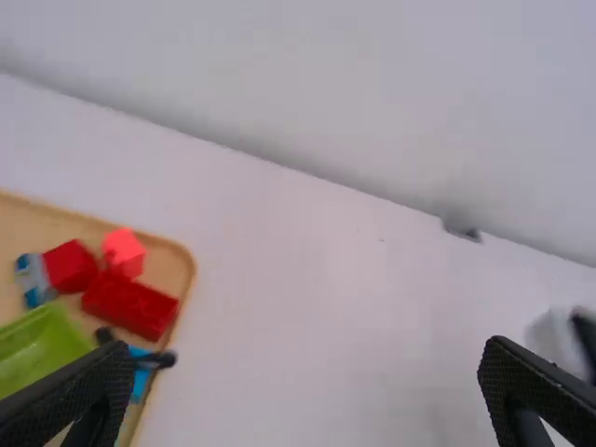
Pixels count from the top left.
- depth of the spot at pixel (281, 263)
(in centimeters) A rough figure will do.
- 39 cm
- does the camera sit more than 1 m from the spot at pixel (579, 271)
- No
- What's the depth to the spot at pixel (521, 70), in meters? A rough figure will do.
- 0.43 m
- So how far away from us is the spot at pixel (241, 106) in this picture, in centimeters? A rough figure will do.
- 48 cm
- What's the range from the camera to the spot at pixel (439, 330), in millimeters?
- 402 mm
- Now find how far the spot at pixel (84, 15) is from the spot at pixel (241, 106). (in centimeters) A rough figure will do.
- 20 cm
